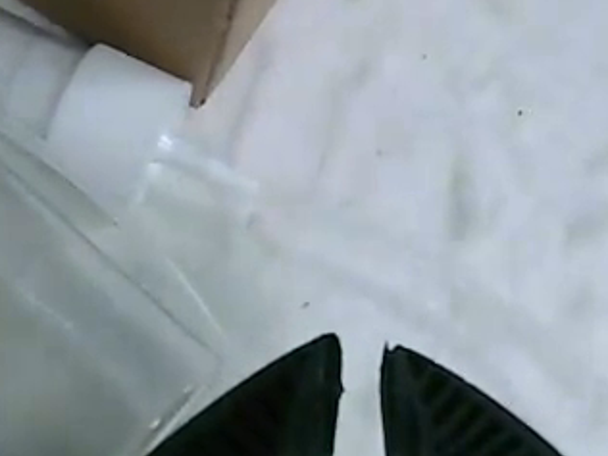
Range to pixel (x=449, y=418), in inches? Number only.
4.6
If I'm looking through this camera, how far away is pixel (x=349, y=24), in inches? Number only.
7.4
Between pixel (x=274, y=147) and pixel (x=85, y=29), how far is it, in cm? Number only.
4.0
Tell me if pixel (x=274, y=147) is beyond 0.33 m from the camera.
No
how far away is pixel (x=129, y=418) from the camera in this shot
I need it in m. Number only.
0.156
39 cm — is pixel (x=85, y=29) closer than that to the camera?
Yes
